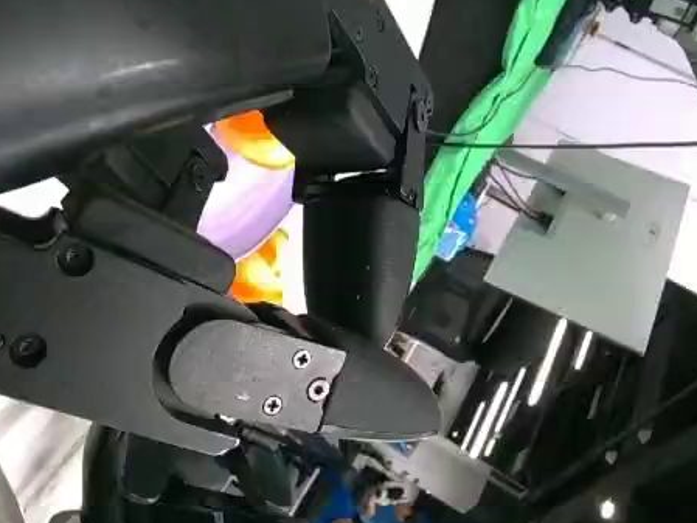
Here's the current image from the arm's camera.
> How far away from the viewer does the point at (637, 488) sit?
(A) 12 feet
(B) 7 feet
A
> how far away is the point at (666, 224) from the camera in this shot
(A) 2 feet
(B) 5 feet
B
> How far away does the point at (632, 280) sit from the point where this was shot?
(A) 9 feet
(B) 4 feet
B
